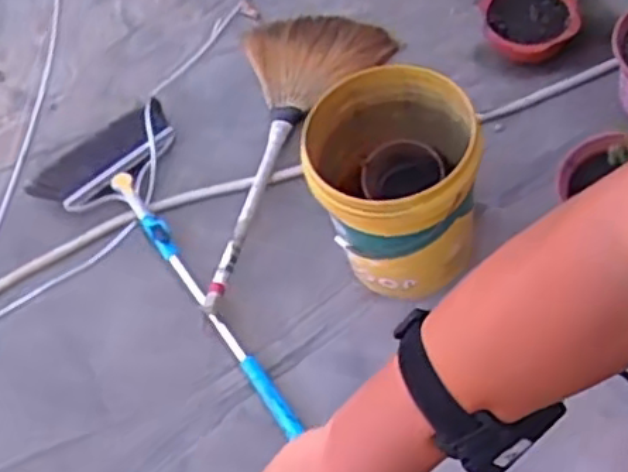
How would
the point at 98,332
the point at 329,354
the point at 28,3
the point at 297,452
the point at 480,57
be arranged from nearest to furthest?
the point at 297,452, the point at 329,354, the point at 98,332, the point at 480,57, the point at 28,3

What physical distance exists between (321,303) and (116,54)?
84.1 cm

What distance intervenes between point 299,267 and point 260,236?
0.329 ft

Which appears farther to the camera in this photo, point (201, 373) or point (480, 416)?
point (201, 373)

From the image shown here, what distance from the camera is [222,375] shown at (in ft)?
4.99

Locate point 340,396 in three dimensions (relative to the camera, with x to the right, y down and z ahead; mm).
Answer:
(48, 285, 1429)

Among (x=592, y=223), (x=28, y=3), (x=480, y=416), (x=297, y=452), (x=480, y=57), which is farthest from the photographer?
(x=28, y=3)

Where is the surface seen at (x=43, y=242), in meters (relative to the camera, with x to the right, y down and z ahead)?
(-0.583, 0.019, 1.874)

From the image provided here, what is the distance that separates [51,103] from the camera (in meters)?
1.97

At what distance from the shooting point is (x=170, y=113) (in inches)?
72.71

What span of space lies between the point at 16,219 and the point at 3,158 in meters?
0.14

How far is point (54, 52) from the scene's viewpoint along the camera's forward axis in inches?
79.37

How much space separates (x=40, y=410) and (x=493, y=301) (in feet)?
4.33

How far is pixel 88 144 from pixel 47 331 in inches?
16.19

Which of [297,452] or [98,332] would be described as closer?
[297,452]

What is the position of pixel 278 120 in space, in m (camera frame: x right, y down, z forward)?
(-0.069, -0.240, 1.757)

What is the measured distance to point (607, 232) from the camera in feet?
1.11

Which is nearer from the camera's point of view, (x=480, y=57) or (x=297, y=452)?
(x=297, y=452)

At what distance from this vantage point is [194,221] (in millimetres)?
1681

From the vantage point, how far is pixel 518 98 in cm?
169.9

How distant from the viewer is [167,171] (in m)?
1.78

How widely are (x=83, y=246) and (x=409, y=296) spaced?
677 millimetres

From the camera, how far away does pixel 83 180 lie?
177.2 centimetres
